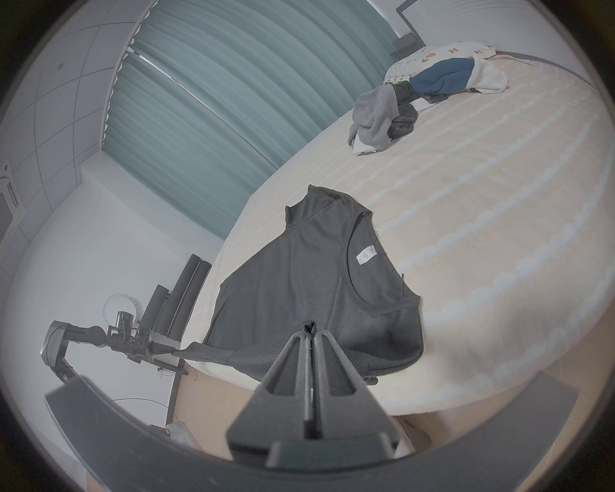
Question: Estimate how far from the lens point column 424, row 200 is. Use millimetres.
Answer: 216 mm

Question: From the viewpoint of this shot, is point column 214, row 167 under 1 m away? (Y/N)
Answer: N

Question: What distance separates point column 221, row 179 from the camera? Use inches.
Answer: 70.1 in

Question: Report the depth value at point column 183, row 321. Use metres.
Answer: 1.669 m

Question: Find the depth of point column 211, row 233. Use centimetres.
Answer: 243.5 cm

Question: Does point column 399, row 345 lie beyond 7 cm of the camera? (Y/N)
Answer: Y

